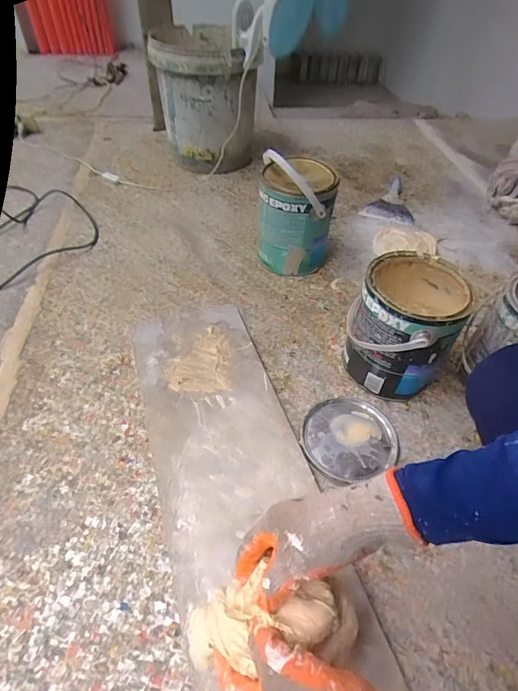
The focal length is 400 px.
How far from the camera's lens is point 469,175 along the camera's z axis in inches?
52.27

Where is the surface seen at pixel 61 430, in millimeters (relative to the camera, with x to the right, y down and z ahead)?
(-309, 132, 631)

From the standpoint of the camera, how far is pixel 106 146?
4.408ft

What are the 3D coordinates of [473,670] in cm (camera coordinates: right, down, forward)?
(23.9, 36.2, 44.9)

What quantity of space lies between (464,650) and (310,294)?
62.6 centimetres

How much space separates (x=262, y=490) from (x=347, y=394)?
23.0 cm

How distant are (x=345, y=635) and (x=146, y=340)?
0.555m

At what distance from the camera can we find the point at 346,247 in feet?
3.305

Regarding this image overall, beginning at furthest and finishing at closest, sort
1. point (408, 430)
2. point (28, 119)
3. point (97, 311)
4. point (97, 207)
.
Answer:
point (28, 119) > point (97, 207) > point (97, 311) > point (408, 430)

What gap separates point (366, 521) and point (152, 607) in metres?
0.313

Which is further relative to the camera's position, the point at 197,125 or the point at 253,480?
the point at 197,125

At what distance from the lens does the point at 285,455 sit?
603 mm

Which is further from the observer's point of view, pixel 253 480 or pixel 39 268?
pixel 39 268

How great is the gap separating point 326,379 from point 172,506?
334mm

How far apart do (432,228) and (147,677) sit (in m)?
1.104

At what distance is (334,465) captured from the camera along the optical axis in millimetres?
601

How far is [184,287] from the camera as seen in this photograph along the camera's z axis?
34.40 inches

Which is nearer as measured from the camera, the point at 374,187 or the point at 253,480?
the point at 253,480

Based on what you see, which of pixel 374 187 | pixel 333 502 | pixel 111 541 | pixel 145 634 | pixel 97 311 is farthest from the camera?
pixel 374 187

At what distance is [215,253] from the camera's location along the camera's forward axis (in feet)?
3.168

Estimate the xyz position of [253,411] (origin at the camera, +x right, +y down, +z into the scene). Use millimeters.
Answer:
(-8, 106, 649)

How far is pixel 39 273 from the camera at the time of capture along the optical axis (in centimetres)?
88.7

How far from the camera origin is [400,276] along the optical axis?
2.281 ft
